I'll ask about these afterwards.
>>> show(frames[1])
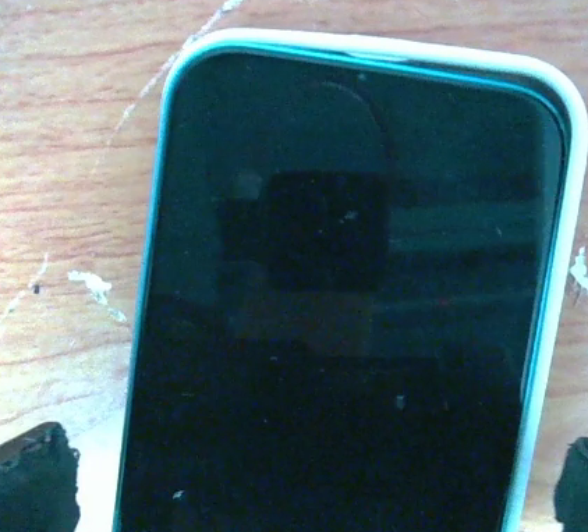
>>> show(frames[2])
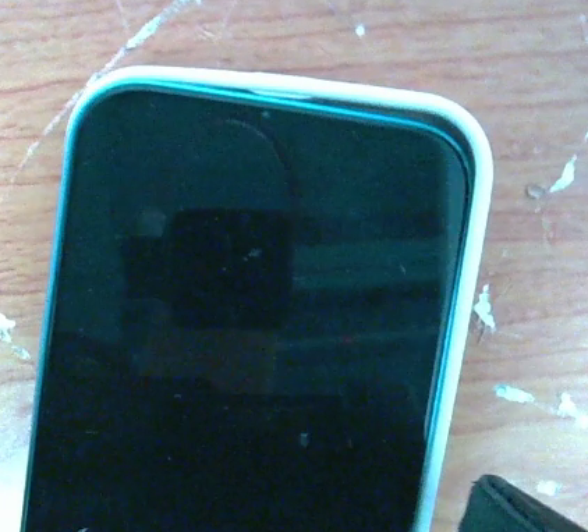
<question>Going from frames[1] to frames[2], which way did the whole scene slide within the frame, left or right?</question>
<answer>Left</answer>
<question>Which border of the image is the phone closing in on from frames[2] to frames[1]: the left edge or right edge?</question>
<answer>Right edge</answer>
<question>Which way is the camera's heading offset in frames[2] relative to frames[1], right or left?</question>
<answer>Right</answer>
